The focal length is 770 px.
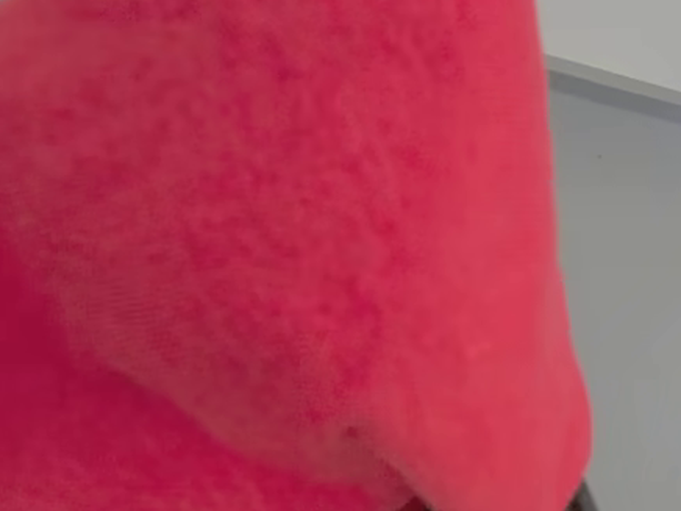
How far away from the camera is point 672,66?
73.7cm

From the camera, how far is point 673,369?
0.690 meters

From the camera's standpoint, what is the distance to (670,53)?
0.722 metres

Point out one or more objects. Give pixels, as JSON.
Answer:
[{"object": "garment", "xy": [36, 405]}]

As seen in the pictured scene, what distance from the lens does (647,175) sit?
0.780 metres
